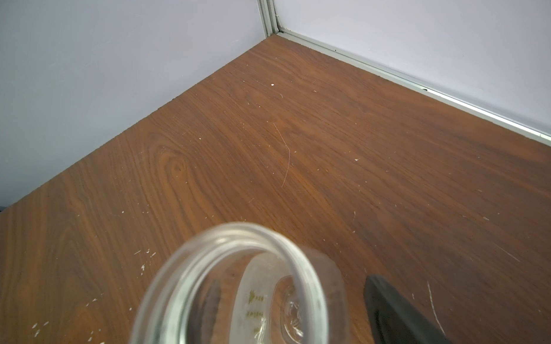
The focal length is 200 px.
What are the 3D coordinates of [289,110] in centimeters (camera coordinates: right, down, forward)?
(2.8, -10.7, 37.0)

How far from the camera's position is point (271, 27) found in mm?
543

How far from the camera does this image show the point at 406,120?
0.31m

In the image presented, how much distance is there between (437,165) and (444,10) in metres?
0.20

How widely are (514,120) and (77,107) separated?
28.28 inches

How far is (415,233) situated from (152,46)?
1.786 feet

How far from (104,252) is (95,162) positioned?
19.7 centimetres

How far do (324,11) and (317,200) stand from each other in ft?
1.22

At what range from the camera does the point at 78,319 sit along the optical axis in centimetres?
24.5

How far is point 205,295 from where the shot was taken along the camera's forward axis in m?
0.08

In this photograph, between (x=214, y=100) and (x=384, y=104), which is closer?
(x=384, y=104)

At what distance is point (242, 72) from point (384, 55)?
301mm

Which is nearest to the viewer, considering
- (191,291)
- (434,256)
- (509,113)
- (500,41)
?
(191,291)

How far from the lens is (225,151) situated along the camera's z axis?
34.5 centimetres

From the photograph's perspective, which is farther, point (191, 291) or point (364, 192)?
point (364, 192)

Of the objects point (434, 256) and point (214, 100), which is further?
point (214, 100)

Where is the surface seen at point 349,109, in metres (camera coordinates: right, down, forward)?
(0.131, -0.102, 0.344)

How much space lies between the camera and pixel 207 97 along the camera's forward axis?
44.7 centimetres

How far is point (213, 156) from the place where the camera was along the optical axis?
34.5cm

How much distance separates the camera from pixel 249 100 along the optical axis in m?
0.41

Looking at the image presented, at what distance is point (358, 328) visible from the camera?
18.8 centimetres

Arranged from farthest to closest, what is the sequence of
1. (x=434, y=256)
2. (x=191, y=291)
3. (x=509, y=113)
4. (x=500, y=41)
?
1. (x=509, y=113)
2. (x=500, y=41)
3. (x=434, y=256)
4. (x=191, y=291)

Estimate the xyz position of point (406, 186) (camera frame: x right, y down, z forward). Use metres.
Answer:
(0.170, 0.017, 0.252)
